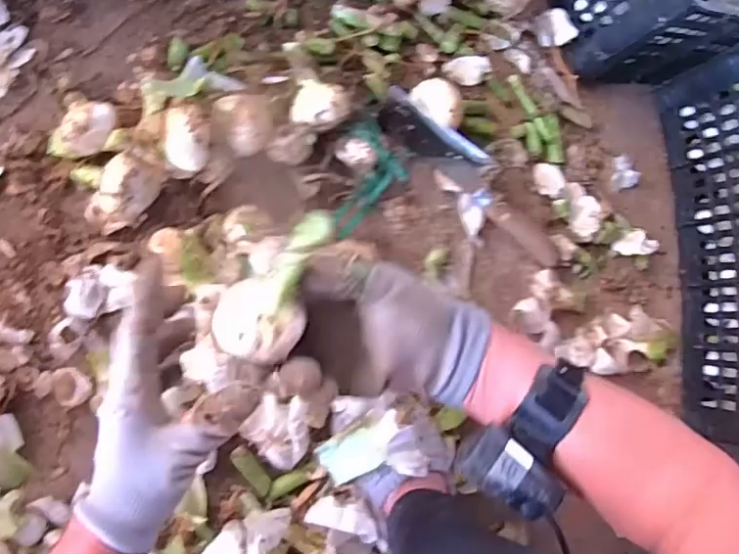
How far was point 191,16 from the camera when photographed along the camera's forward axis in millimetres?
537

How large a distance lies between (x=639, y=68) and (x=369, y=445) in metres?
0.52

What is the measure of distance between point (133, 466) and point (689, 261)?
628 mm

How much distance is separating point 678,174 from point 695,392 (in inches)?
9.76

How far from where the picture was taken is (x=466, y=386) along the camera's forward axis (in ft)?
1.21

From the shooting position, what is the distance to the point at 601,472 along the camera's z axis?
13.31 inches

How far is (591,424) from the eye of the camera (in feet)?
1.12

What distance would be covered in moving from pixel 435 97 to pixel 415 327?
283 mm

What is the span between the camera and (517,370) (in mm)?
365

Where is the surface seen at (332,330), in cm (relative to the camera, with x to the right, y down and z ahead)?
(-2.3, 3.3, 36.6)

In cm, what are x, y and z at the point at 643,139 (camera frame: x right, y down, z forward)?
(33.4, -17.3, 66.2)

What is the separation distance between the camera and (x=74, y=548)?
0.885 feet

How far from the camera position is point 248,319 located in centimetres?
32.3

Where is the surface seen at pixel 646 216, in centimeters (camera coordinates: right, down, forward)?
(32.3, -8.0, 64.3)

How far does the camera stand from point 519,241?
1.978 feet

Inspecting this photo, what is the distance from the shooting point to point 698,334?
0.62m
